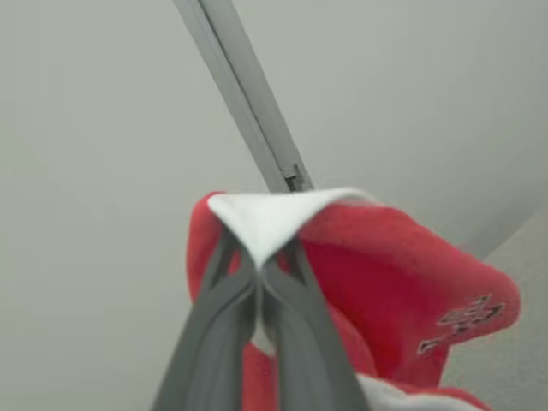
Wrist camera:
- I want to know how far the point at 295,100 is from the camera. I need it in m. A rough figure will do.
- 0.59 meters
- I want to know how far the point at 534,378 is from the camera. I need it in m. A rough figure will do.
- 0.38 meters
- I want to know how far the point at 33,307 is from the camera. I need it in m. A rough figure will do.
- 0.55 meters
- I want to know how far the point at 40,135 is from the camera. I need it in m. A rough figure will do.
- 0.50 meters
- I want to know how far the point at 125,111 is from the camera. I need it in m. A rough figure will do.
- 0.53 meters
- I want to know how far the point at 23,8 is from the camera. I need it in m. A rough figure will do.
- 0.46 meters
